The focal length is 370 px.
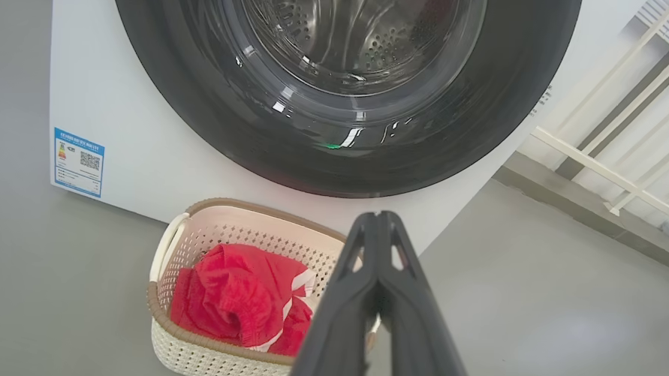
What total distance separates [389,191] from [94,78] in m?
0.40

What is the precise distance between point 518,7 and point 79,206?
26.70 inches

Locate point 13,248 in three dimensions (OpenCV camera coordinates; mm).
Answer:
(-427, 81, 521)

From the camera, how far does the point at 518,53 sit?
0.37 metres

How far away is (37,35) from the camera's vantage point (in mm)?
851

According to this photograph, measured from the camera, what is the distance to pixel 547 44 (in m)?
0.35

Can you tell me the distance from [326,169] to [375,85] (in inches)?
5.18

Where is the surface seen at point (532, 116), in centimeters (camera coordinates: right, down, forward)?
(26.5, -9.4, 45.2)

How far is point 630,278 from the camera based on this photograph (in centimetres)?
128.3

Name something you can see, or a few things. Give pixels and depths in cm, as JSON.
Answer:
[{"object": "basket", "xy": [197, 359], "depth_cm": 42.8}]

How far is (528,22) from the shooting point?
1.150 ft

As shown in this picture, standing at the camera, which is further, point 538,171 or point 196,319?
point 538,171

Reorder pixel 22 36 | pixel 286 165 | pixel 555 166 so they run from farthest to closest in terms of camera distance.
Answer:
1. pixel 555 166
2. pixel 22 36
3. pixel 286 165

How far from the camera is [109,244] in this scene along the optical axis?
57.9 centimetres

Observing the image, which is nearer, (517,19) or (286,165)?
(517,19)

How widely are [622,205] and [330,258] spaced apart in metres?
1.64

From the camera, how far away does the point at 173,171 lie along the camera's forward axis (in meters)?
0.56

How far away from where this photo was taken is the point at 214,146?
49.3cm
